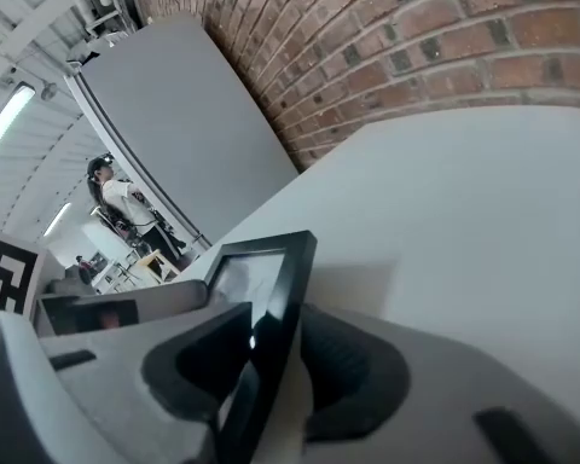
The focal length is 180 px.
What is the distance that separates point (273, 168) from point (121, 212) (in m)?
1.406

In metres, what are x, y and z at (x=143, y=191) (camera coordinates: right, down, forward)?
(-0.505, -0.133, 0.511)

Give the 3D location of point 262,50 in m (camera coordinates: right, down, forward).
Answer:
(-0.081, -0.595, 0.432)

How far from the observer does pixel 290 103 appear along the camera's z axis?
0.564 metres

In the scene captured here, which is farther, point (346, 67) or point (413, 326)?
point (346, 67)

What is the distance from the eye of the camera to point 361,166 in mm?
257

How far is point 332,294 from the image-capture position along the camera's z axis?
5.22 inches

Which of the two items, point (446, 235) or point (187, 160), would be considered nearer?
point (446, 235)

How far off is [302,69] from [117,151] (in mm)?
649

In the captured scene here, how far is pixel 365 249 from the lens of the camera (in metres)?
0.147

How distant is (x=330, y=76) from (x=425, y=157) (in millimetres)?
364

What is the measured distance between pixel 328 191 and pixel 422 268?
0.170 m

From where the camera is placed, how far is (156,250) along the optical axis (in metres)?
0.994

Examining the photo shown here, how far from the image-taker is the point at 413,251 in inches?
4.71

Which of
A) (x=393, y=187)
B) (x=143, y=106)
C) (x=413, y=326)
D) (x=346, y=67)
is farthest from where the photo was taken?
(x=143, y=106)

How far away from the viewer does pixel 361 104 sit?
376mm

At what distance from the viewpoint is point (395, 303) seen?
103mm

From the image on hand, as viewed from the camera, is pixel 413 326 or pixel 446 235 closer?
pixel 413 326

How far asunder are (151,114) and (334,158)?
625 millimetres

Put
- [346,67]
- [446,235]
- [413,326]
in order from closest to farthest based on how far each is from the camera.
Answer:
[413,326] → [446,235] → [346,67]

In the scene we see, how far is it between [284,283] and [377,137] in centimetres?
33.7

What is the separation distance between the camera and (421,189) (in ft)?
0.515

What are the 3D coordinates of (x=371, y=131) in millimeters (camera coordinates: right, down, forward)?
(182, -218, 350)
